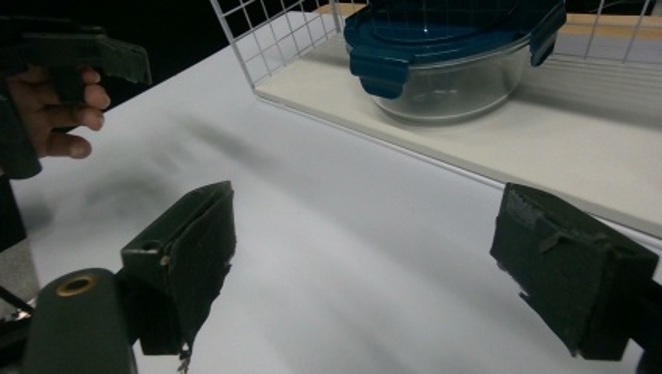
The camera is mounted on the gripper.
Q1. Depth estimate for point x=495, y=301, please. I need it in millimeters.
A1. 177mm

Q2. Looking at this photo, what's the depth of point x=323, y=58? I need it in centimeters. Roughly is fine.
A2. 41cm

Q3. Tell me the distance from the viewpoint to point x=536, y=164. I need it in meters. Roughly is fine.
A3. 0.22m

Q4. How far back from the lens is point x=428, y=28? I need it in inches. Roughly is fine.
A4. 9in

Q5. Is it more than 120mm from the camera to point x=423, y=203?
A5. yes

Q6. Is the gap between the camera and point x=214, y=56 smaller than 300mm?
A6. no

